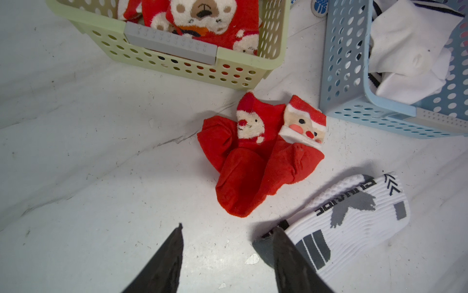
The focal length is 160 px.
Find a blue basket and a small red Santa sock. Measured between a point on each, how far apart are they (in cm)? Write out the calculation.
Blue basket: at (350, 103), depth ≈ 19.8 cm
Small red Santa sock: at (296, 156), depth ≈ 18.0 cm
Offset in the image plane ≈ 9.3 cm
Depth offset = 19.8 − 18.0 = 1.8 cm
Total distance = √(offset in the image plane² + depth offset²) = √(9.3² + 1.8²) = 9.5 cm
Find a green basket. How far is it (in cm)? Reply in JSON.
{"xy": [238, 71], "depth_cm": 18.7}
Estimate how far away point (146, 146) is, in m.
0.207
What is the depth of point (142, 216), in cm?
19.6
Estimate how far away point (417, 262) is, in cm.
24.8
